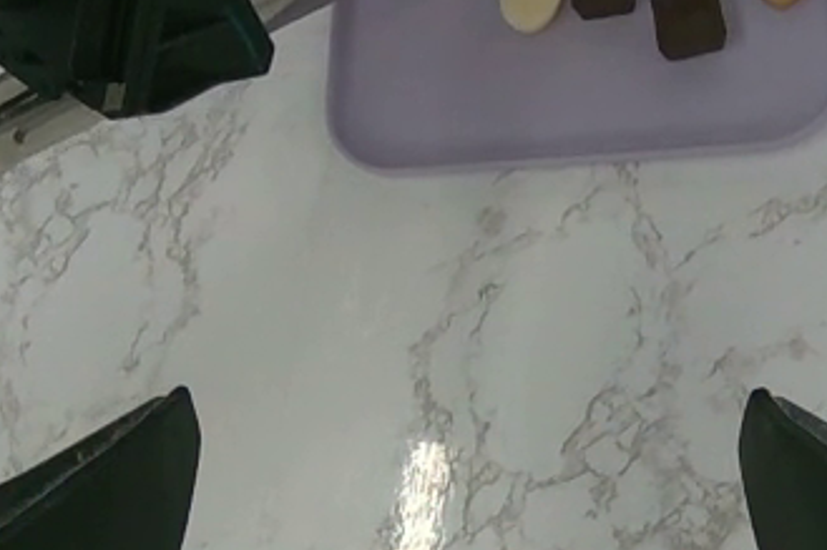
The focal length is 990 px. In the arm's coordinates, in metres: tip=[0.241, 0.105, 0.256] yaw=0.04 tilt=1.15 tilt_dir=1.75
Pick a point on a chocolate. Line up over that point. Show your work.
Chocolate: pixel (690, 23)
Where the gripper would land: (656, 496)
Error right in the image ≈ 0.026 m
Error up in the image ≈ 0.182 m
Image right, in the arm's axes = (cos(yaw), sin(yaw)) = (cos(0.04), sin(0.04)) = (0.999, 0.040)
Image up, in the arm's axes = (-sin(yaw), cos(yaw)) = (-0.040, 0.999)
Move = error right × image right + error up × image up = 0.026 × (0.999, 0.040) + 0.182 × (-0.040, 0.999) = (0.019, 0.183) m
Goal = tip + move = (0.241, 0.105) + (0.019, 0.183) = (0.260, 0.288) m
Length of the move = √(0.019² + 0.183²) = 0.184 m
Lined up before moving (within 0.02 m)? 0.184 ≥ 0.02, so no
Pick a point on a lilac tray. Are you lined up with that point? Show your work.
Lilac tray: pixel (438, 86)
Where the gripper would land: (656, 496)
Error right in the image ≈ -0.085 m
Error up in the image ≈ 0.180 m
Image right, in the arm's axes = (cos(yaw), sin(yaw)) = (cos(0.04), sin(0.04)) = (0.999, 0.040)
Image up, in the arm's axes = (-sin(yaw), cos(yaw)) = (-0.040, 0.999)
Move = error right × image right + error up × image up = -0.085 × (0.999, 0.040) + 0.180 × (-0.040, 0.999) = (-0.092, 0.176) m
Goal = tip + move = (0.241, 0.105) + (-0.092, 0.176) = (0.149, 0.281) m
Length of the move = √((-0.092)² + 0.176²) = 0.199 m
Lined up (within 0.02 m)? 0.199 ≥ 0.02, so no
